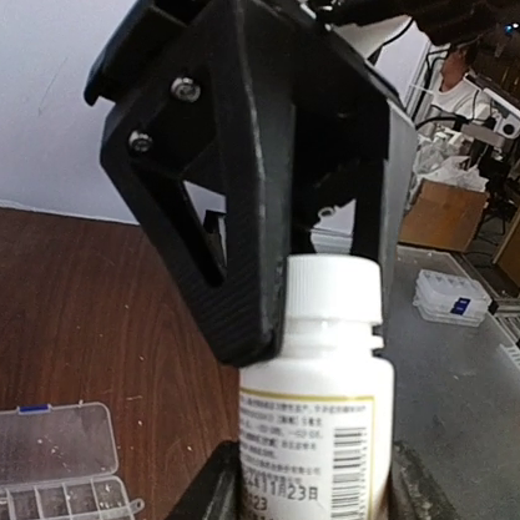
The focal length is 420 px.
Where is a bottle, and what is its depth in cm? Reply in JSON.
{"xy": [316, 405], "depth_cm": 7.2}
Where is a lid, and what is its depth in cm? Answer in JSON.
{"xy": [28, 444], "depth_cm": 26.5}
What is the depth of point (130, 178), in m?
0.104
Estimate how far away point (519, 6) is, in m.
0.088
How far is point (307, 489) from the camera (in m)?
0.068
